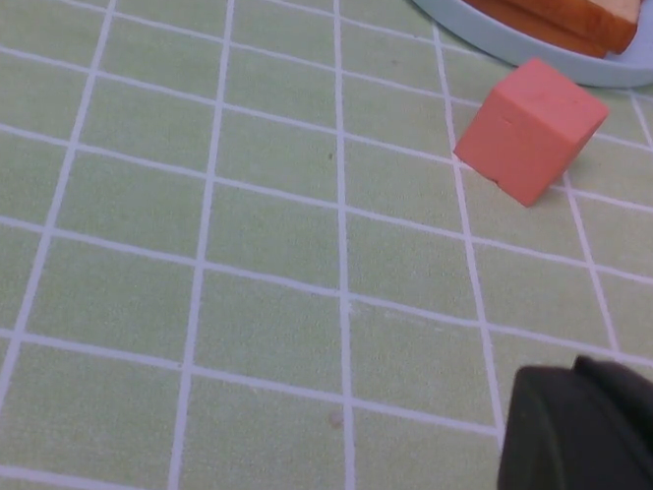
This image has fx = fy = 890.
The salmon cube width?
Something like 36 mm.
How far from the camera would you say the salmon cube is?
It's about 311 mm away.
